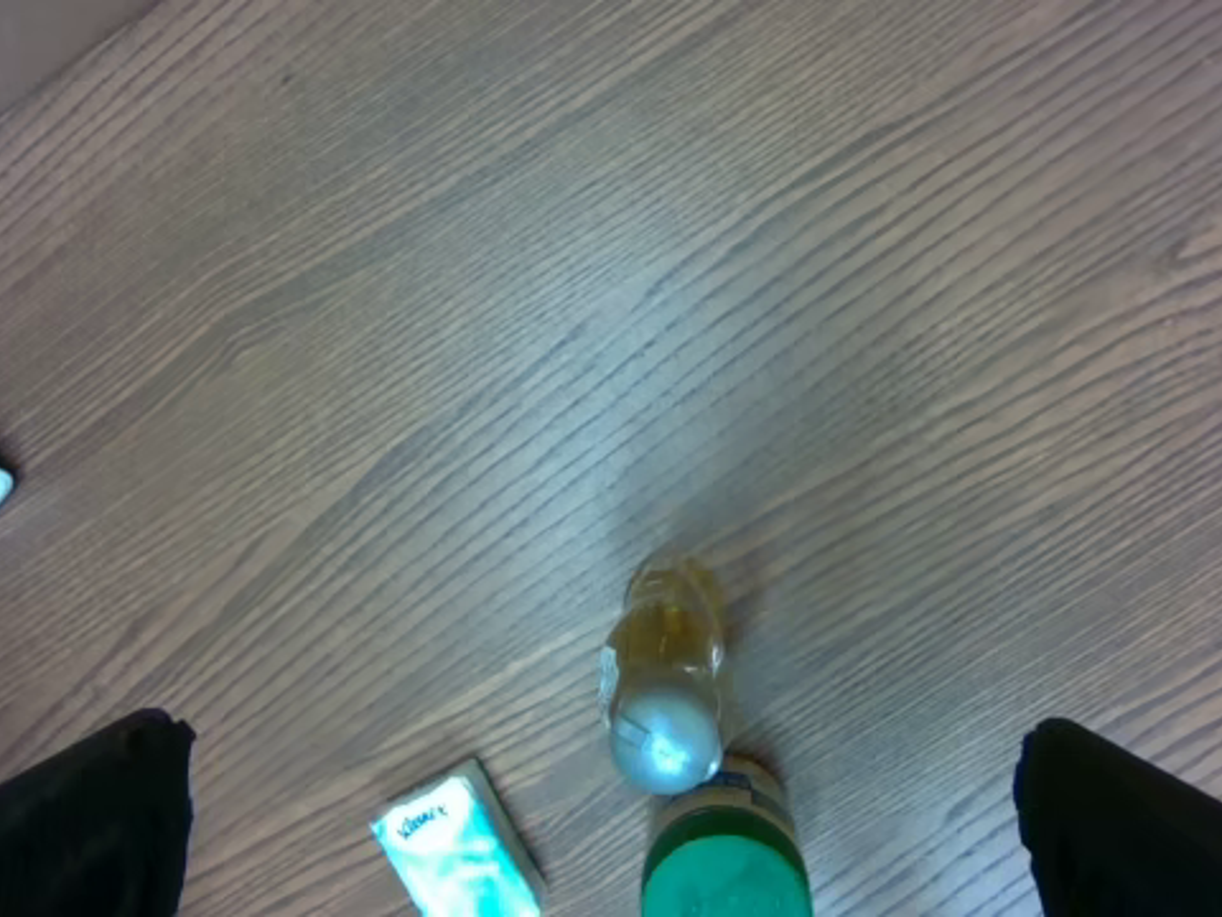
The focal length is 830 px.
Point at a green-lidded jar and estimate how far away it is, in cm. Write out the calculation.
Position in the image: (724, 869)
Opposite edges: (653, 836), (795, 836)
Span in pixels = 795 - 653 = 142 px
Actual span ≈ 5.6 cm
Depth = focal length * actual span / span in pixels = 830 * 5.6 / 142 = 32.7 cm
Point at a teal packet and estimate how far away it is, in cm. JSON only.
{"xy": [446, 836], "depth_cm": 37.7}
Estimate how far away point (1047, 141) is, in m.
0.374
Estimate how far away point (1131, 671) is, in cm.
37.5
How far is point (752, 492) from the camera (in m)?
0.388
